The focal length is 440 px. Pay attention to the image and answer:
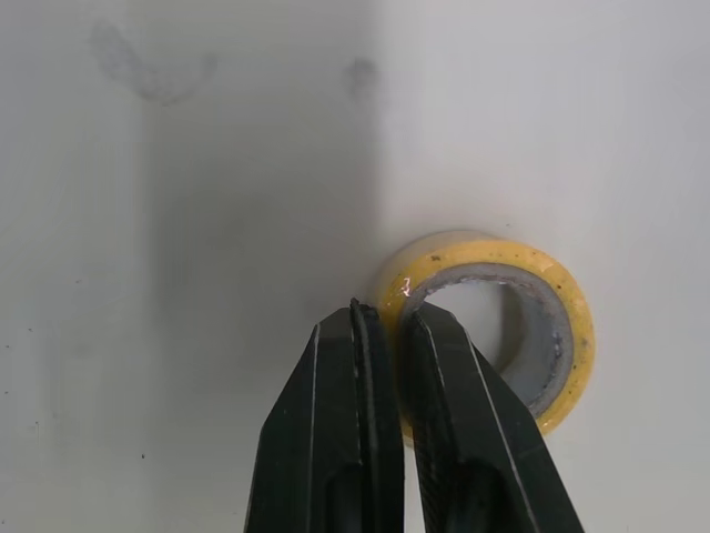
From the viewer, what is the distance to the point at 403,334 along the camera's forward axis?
88mm

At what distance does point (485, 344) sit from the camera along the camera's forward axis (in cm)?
10.5

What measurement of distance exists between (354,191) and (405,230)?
0.57 inches

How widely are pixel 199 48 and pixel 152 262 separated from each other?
0.154 feet

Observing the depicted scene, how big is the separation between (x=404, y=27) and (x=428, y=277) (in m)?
0.054

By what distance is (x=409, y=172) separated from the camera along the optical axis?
9.8cm

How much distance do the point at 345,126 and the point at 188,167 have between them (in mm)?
35

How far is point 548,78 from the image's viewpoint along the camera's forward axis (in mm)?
96

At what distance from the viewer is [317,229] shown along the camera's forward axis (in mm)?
98

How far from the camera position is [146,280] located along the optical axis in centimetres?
9.9

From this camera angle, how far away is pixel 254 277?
9.9 cm

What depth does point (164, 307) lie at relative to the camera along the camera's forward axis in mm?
100

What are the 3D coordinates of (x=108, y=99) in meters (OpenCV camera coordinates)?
(-0.051, -0.035, 0.092)

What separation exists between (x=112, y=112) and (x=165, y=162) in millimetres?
15

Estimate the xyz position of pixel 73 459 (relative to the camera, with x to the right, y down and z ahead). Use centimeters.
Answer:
(-6.7, 4.7, 10.5)

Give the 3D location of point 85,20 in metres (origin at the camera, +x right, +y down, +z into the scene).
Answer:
(-0.054, -0.050, 0.089)

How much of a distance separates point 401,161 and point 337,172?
1.4cm

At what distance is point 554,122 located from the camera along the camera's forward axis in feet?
0.321
